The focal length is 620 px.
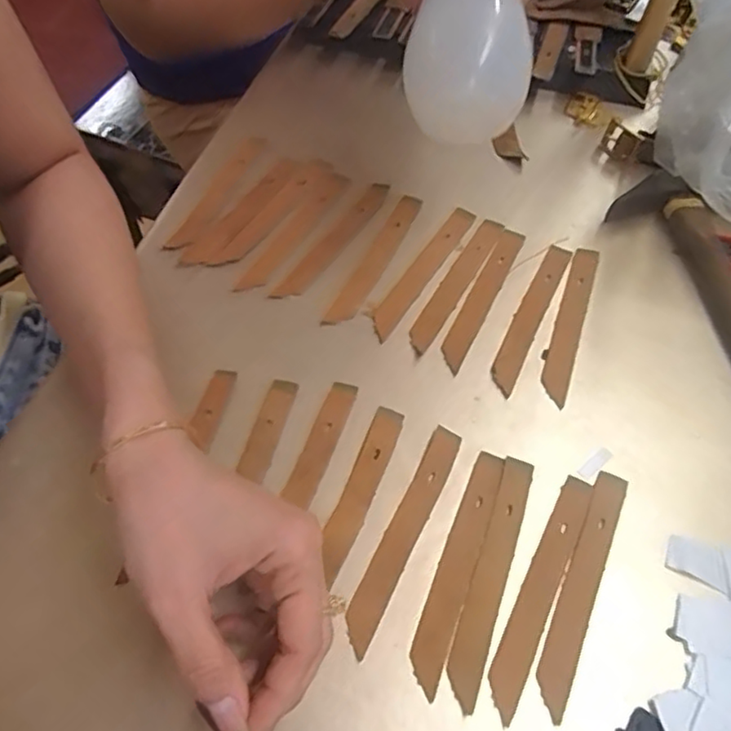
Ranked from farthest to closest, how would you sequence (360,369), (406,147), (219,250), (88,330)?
(406,147) > (219,250) > (360,369) > (88,330)

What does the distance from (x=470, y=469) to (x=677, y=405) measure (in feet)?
0.447

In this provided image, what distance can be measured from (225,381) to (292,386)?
40mm

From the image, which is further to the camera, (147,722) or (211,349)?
(211,349)

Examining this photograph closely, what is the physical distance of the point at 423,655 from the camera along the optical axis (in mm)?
296

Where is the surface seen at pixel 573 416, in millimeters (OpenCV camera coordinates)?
(123, 30, 368)

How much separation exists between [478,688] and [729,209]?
1.007ft

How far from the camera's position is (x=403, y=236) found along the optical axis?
43.6cm

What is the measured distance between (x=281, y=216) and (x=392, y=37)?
0.210 m

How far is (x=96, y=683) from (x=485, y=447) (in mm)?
227

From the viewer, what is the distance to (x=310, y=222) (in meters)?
0.444

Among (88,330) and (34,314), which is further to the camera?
(34,314)

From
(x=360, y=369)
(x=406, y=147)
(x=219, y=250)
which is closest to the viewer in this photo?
(x=360, y=369)

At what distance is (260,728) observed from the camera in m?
0.234

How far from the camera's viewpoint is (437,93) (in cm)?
36.5

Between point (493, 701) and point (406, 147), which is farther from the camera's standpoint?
point (406, 147)

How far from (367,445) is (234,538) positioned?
0.122m

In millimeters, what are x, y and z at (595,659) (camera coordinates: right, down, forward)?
(110, 140, 296)

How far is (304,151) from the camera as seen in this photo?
1.573ft

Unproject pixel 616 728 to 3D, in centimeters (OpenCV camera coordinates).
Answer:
(11.4, 16.5, 28.1)

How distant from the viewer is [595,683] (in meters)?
0.291

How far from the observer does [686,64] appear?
430mm

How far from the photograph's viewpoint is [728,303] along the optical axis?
402 mm
